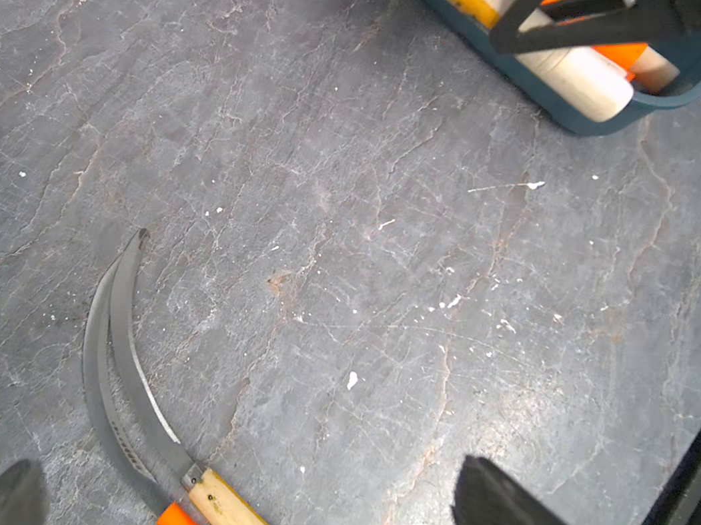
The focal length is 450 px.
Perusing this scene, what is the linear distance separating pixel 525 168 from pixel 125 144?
13.27 inches

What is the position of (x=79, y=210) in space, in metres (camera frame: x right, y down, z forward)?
(-0.206, -0.036, 0.305)

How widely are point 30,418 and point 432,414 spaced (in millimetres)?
273

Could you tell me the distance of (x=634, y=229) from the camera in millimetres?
429

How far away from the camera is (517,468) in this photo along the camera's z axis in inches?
13.77

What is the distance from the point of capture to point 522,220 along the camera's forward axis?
40.4 cm

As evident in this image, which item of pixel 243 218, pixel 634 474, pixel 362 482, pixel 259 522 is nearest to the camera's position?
pixel 259 522

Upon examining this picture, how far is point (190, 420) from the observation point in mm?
295

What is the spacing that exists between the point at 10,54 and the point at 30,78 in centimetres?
3.0

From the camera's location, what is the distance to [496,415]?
1.166 feet

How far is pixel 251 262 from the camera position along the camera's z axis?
13.11 inches

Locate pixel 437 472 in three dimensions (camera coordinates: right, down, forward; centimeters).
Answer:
(5.3, 12.9, 33.3)

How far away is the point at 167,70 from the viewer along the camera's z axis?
35.4cm

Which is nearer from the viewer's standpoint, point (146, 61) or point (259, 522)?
point (259, 522)

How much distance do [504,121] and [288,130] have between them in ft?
0.632

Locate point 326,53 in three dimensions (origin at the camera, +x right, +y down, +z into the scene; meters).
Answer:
(-0.023, -0.178, 0.399)

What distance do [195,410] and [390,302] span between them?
0.521 feet

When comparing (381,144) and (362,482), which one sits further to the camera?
(381,144)

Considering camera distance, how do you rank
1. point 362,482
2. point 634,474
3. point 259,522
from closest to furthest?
1. point 259,522
2. point 362,482
3. point 634,474

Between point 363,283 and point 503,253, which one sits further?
point 503,253

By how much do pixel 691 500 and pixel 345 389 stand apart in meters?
0.241

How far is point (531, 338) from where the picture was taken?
379 millimetres

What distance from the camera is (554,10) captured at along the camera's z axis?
0.893ft
